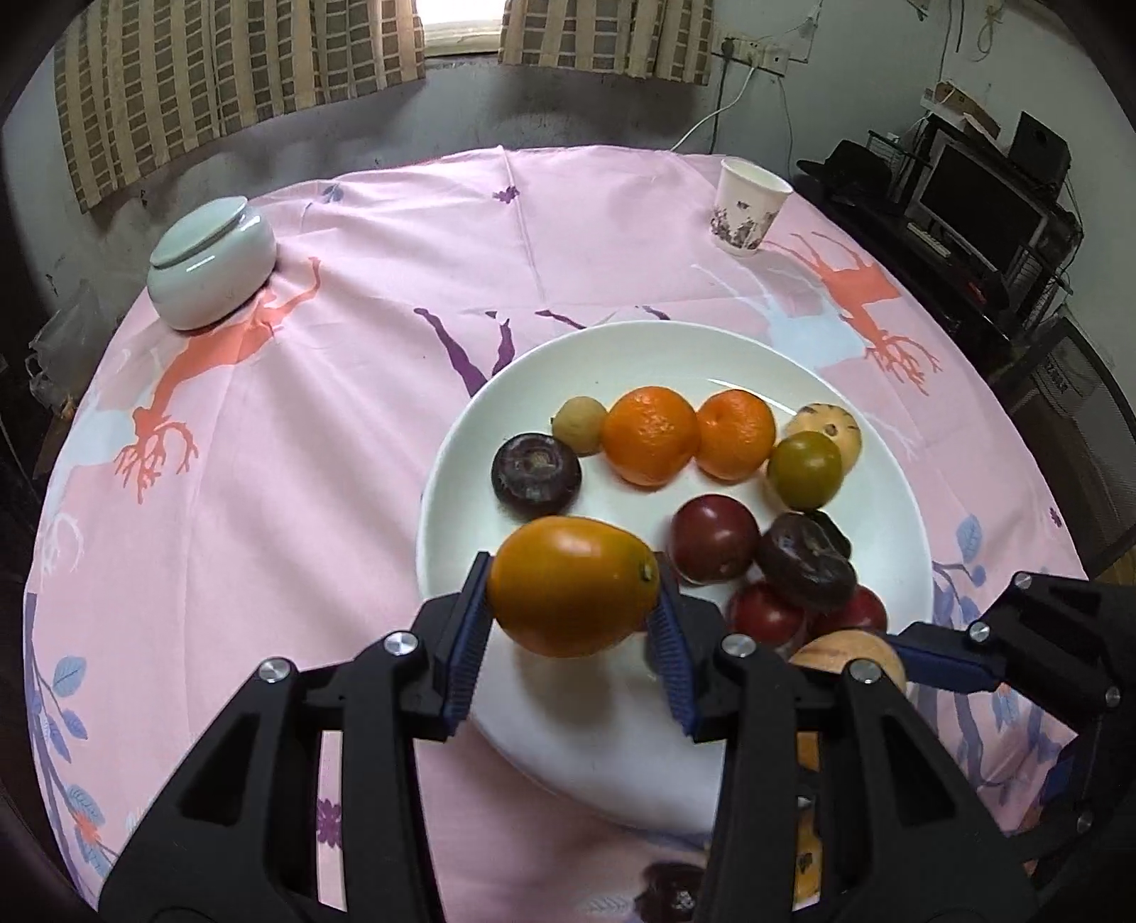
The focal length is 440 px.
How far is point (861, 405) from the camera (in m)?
0.27
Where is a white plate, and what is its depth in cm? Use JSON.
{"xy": [589, 728], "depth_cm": 14.6}
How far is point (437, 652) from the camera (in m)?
0.08
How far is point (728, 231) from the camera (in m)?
0.36
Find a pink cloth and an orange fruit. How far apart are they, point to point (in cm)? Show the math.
Pink cloth: pixel (231, 510), depth ≈ 18.9 cm
Orange fruit: pixel (648, 437), depth ≈ 18.6 cm
Gap in the image plane ≈ 22.7 cm
Depth gap = 18.9 − 18.6 = 0.3 cm
Distance = √(gap in the image plane² + depth gap²) = √(22.7² + 0.3²) = 22.7 cm
